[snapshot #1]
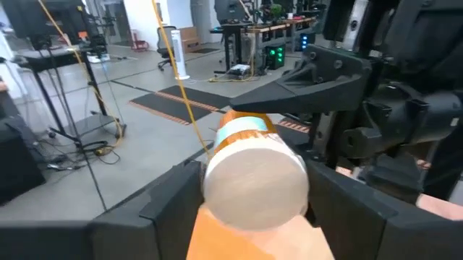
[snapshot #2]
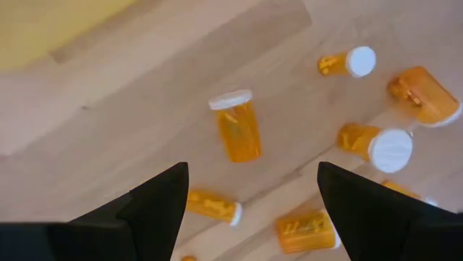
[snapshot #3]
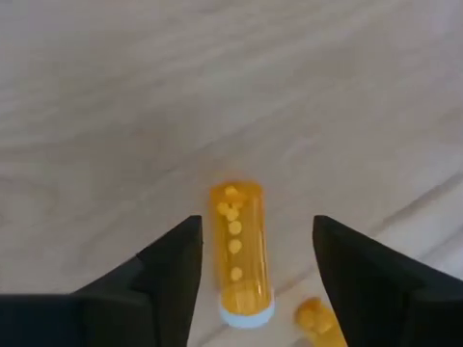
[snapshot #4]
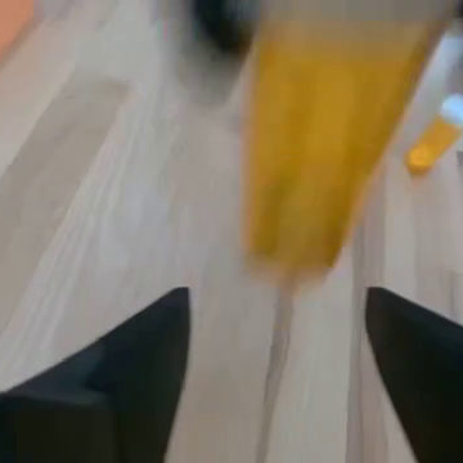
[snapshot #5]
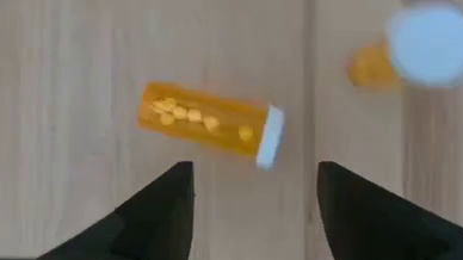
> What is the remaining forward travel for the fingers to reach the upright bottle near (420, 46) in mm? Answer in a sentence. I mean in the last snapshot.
The fingertips would draw level with the upright bottle near (420, 46) after a forward move of 28 mm.
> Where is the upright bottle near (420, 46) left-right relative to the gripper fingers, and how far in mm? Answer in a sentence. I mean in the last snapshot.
Taken left-right from the claw, the upright bottle near (420, 46) is located 54 mm to the right.
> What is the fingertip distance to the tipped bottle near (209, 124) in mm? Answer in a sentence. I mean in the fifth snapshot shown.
The tipped bottle near (209, 124) sits 66 mm from the gripper's fingertips.
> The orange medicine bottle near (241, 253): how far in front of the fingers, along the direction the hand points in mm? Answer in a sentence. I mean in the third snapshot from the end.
Along where the gripper points, the separation between its tips and the orange medicine bottle near (241, 253) is 21 mm.
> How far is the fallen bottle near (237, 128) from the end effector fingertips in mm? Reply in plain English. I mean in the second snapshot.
Straight-line range from the fingertips to the fallen bottle near (237, 128): 125 mm.
